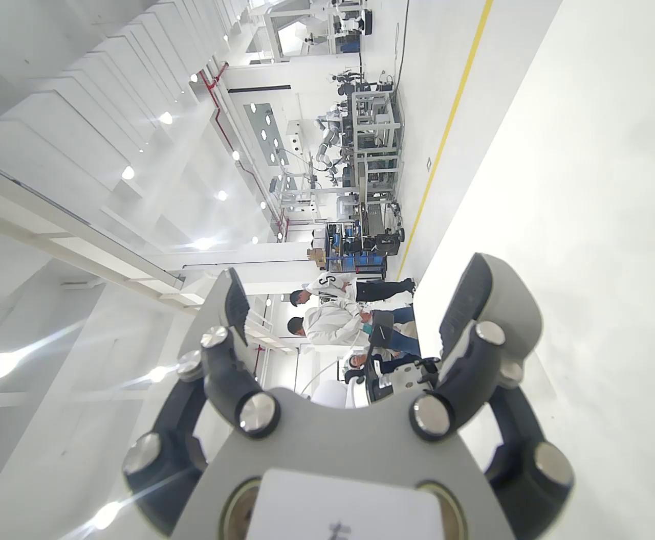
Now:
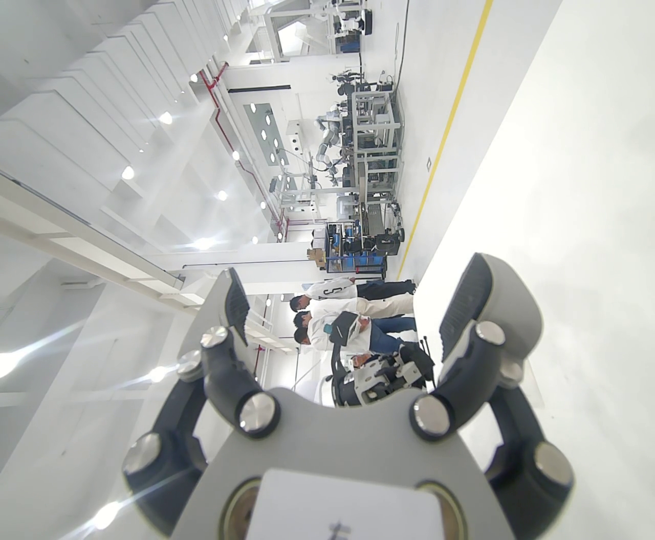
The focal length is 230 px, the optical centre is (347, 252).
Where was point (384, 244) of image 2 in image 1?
[384, 244]
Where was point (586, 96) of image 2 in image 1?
[586, 97]
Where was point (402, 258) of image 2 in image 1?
[402, 258]
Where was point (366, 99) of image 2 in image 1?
[366, 99]
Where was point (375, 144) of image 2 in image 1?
[375, 144]
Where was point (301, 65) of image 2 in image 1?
[301, 65]
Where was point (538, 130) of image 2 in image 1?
[538, 131]
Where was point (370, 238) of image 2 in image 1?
[370, 238]
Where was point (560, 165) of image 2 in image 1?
[560, 166]
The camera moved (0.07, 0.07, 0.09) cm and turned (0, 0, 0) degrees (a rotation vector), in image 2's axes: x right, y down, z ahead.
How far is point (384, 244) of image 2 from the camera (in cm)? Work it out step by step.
Same point in image 1: (384, 244)
Lens distortion: small
Without the rotation = (384, 244) rotated by (0, 0, 0) degrees = (384, 244)
Shift in x = 384 - 384 = 0 px, too small to triangulate
Depth ≈ 428.8 cm
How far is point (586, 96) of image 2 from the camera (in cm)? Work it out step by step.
Same point in image 1: (586, 97)
Lens distortion: small
Without the rotation = (586, 97) rotated by (0, 0, 0) degrees = (586, 97)
Shift in y = 97 - 96 = 1 px, too small to triangulate
Depth ≈ 21.7 cm
